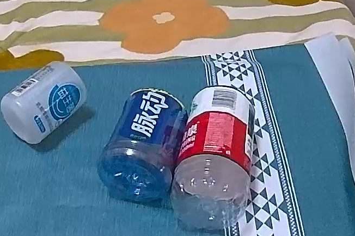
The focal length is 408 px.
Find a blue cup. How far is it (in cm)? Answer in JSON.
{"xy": [143, 149], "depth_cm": 32.8}
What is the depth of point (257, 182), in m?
0.379
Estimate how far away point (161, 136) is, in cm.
34.3
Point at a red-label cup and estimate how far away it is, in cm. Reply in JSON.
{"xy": [214, 157], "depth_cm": 32.2}
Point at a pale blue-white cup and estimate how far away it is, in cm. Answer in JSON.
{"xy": [44, 101], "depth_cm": 38.2}
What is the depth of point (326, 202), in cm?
36.0
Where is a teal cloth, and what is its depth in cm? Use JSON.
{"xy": [78, 211], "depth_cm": 36.4}
